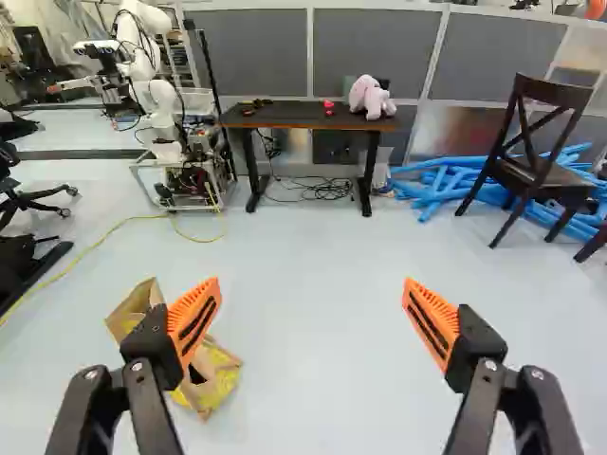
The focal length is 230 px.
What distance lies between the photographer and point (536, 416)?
84mm

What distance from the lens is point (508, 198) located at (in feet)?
5.406

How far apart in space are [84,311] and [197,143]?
3.566 ft

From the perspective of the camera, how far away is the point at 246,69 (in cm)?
155.7

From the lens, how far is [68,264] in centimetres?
130.6

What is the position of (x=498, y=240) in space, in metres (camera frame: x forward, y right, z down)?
(1.382, 1.145, 0.015)

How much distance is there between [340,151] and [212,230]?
1.175 meters

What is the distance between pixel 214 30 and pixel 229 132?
2.029ft

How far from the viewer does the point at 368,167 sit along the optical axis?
1557mm

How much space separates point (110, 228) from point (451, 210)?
8.197 feet

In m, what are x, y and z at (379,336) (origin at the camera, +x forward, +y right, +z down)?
(1.021, 0.304, 0.447)

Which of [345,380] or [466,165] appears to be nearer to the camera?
[345,380]

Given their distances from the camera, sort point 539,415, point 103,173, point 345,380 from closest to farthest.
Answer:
point 539,415
point 345,380
point 103,173

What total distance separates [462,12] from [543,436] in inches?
79.26

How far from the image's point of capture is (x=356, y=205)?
1768mm

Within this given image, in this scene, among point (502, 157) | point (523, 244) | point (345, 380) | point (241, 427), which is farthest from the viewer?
point (523, 244)

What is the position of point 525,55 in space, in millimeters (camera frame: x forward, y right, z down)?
(1382, 1371, -1175)

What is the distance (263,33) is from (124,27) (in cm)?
81.6

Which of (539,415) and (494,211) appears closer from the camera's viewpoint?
(539,415)

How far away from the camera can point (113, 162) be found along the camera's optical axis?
2416 millimetres

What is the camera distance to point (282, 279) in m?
1.246

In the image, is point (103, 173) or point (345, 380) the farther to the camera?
point (103, 173)

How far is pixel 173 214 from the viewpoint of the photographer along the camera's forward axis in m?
1.672
